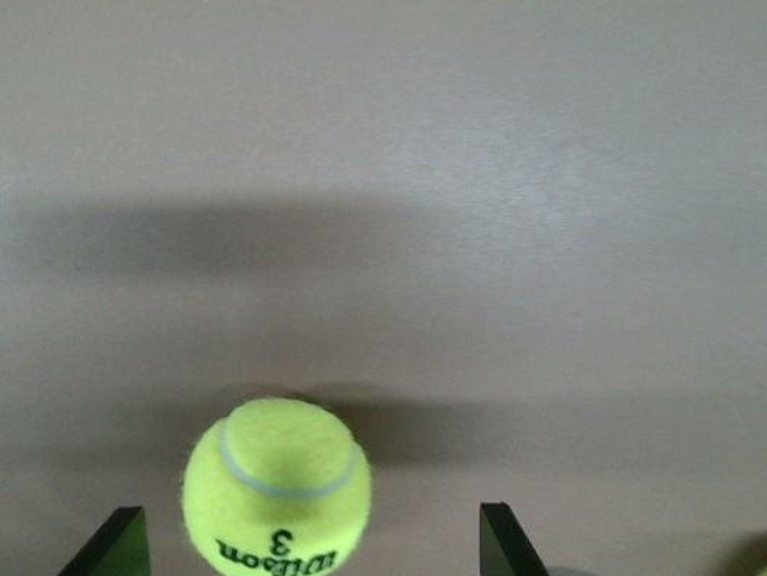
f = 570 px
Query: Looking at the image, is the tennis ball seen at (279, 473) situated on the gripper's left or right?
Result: left
